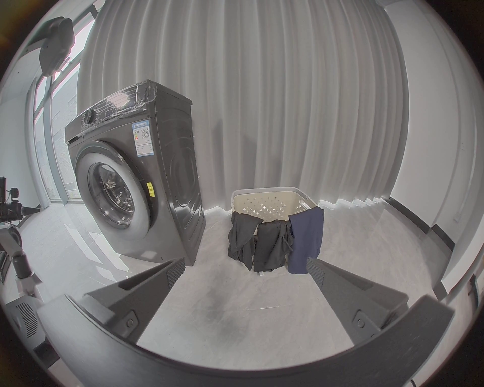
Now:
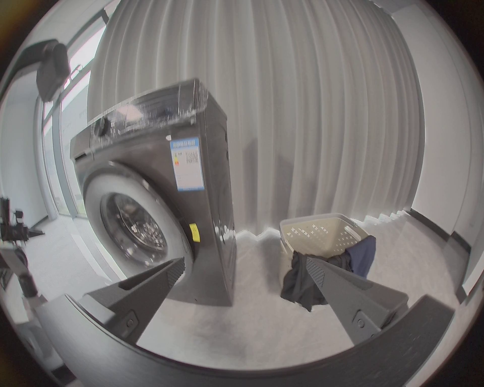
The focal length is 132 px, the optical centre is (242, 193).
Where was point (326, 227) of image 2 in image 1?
[282, 200]
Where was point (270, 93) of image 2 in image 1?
[237, 78]
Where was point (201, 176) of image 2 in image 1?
[151, 145]
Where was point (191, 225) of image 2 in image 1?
[148, 184]
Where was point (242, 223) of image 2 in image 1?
[213, 198]
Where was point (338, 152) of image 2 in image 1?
[304, 133]
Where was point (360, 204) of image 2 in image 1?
[331, 187]
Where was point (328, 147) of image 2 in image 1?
[294, 128]
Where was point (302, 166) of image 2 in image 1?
[267, 146]
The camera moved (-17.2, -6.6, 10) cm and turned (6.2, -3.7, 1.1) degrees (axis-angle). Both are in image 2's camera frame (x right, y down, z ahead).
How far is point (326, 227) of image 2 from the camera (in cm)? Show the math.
Same point in image 1: (282, 200)
Lens distortion: too large to triangulate
Estimated depth ≈ 62.6 cm
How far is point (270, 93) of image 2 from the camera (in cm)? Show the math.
Same point in image 1: (237, 78)
Lens distortion: too large to triangulate
Estimated depth ≈ 68.7 cm
